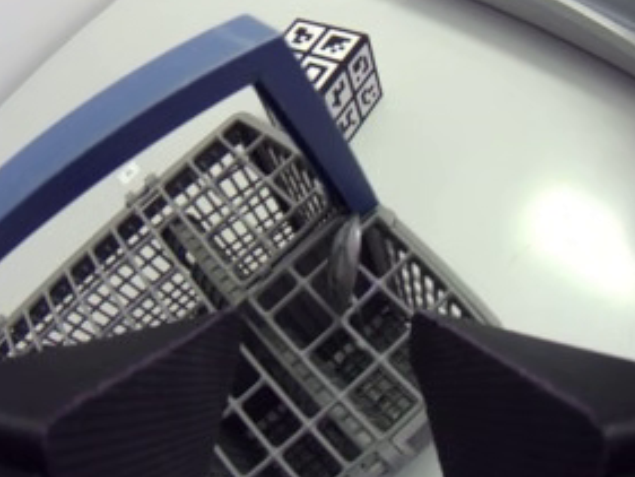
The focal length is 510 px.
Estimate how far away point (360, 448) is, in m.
0.141
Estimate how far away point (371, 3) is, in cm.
43.5
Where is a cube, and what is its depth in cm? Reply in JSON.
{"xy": [333, 55], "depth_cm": 32.0}
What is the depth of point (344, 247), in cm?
16.8
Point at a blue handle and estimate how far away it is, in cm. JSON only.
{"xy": [238, 57], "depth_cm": 10.8}
